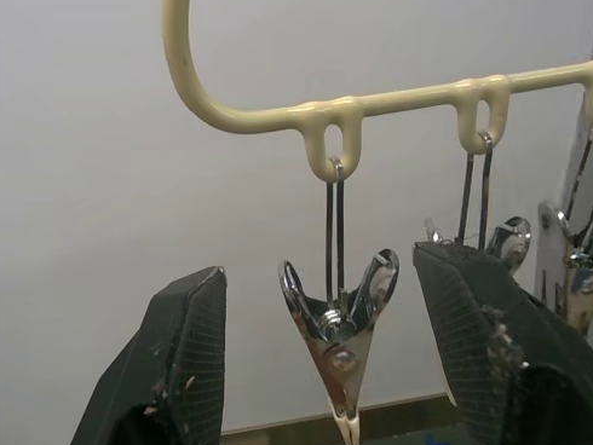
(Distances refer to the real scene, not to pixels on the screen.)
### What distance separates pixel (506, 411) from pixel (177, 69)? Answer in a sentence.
Pixel (506, 411) and pixel (177, 69) sit about 3.8 inches from each other.

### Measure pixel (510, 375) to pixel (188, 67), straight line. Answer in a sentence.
The vector from pixel (510, 375) to pixel (188, 67) has a length of 3.6 inches.

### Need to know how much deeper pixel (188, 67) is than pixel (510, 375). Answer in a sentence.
The difference in camera distance, pixel (188, 67) minus pixel (510, 375), is 1.9 inches.

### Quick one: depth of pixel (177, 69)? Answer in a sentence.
In camera coordinates, pixel (177, 69) has a depth of 4.4 inches.

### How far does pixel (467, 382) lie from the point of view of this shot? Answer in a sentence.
Pixel (467, 382) has a depth from the camera of 3.1 inches.

